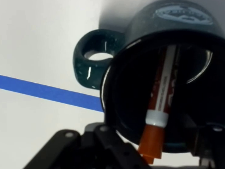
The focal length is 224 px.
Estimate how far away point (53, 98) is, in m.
0.298
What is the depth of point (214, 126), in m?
0.128
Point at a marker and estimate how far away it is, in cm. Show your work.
Location: (161, 94)
Endpoints: (149, 101), (170, 106)
Span in the image = sqrt((170 - 149)^2 + (106 - 101)^2) = 22 px
Physical span: about 1.6 cm
Distance = focal length * physical span / span in the image = 224 * 1.6 / 22 = 16.3 cm
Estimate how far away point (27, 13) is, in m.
0.234
